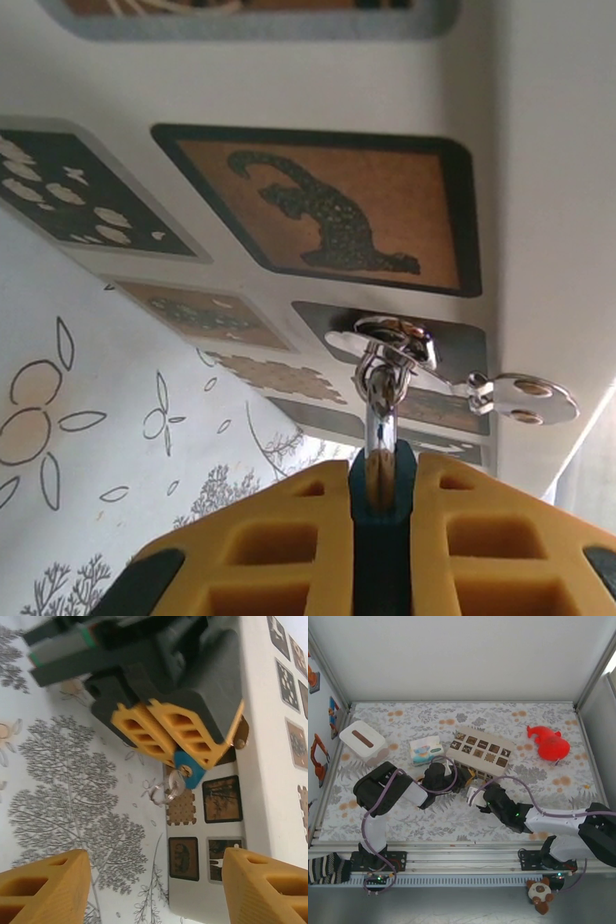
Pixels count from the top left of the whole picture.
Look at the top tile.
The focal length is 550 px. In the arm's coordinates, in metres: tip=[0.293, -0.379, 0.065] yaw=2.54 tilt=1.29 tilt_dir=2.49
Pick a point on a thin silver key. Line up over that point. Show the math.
Thin silver key: pixel (382, 430)
Going straight down, the gripper lands at: (130, 431)
Offset right in the picture ~ -0.003 m
Offset up in the picture ~ 0.017 m
Picture right, in the arm's axes = (cos(yaw), sin(yaw)) = (cos(2.54), sin(2.54)) = (-0.824, 0.566)
Picture up, in the arm's axes = (-sin(yaw), cos(yaw)) = (-0.566, -0.824)
Move = offset right * picture right + offset up * picture up = -0.003 * (-0.824, 0.566) + 0.017 * (-0.566, -0.824) = (-0.007, -0.016) m
Target = tip + move = (0.293, -0.379) + (-0.007, -0.016) = (0.286, -0.395) m
Distance to move = sqrt((-0.007)**2 + (-0.016)**2) = 0.017 m
Lined up to begin with (within 0.02 m)? 0.017 < 0.02, so yes
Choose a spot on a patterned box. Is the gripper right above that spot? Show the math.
Patterned box: pixel (322, 216)
Going straight down, the gripper lands at: (130, 431)
Offset right in the picture ~ -0.010 m, after correcting for the viewing angle (in raw pixels, the point is right of the landing spot)
Offset up in the picture ~ 0.053 m
Picture right, in the arm's axes = (cos(yaw), sin(yaw)) = (cos(2.54), sin(2.54)) = (-0.824, 0.566)
Picture up, in the arm's axes = (-sin(yaw), cos(yaw)) = (-0.566, -0.824)
Move = offset right * picture right + offset up * picture up = -0.010 * (-0.824, 0.566) + 0.053 * (-0.566, -0.824) = (-0.022, -0.049) m
Target = tip + move = (0.293, -0.379) + (-0.022, -0.049) = (0.271, -0.428) m
Distance to move = sqrt((-0.022)**2 + (-0.049)**2) = 0.054 m
Lined up (within 0.02 m)? 0.054 >= 0.02, so no
